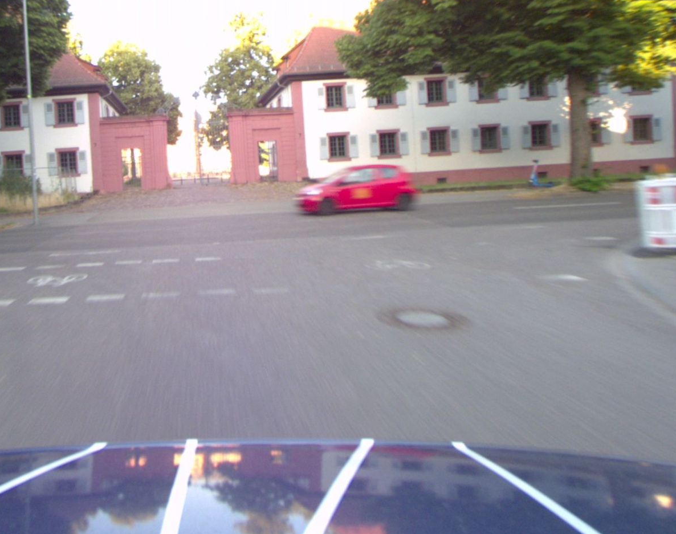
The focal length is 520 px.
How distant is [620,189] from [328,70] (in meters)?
15.7

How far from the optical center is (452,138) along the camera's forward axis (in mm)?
33232

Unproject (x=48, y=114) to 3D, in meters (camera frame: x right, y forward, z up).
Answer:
(-16.45, 26.12, 8.53)

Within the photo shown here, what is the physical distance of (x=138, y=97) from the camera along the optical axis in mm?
44065

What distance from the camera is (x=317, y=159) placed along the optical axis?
3117 centimetres

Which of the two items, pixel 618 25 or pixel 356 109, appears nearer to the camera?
pixel 618 25

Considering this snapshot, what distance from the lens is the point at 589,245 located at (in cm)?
1097

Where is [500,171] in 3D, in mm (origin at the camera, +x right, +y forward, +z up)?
(9219, 34336, 5877)

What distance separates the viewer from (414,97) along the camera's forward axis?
32195 millimetres

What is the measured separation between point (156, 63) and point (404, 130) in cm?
2466

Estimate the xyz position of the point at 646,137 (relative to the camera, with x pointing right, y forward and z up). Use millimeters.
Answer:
(17813, 36753, 8165)

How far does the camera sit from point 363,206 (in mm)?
15985

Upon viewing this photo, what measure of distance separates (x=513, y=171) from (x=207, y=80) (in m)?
26.9

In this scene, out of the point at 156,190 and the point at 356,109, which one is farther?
the point at 356,109

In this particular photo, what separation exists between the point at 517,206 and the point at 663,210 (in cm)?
951

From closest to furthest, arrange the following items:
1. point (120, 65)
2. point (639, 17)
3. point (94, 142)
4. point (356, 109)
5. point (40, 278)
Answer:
point (40, 278), point (639, 17), point (94, 142), point (356, 109), point (120, 65)

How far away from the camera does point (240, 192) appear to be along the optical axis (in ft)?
87.6

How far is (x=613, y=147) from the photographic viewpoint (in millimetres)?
36081

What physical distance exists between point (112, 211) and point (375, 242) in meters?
13.2

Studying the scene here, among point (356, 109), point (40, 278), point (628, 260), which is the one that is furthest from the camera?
point (356, 109)

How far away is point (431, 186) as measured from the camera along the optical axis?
1635cm

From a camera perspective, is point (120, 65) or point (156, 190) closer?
point (156, 190)

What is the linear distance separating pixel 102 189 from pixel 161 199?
6.00 m
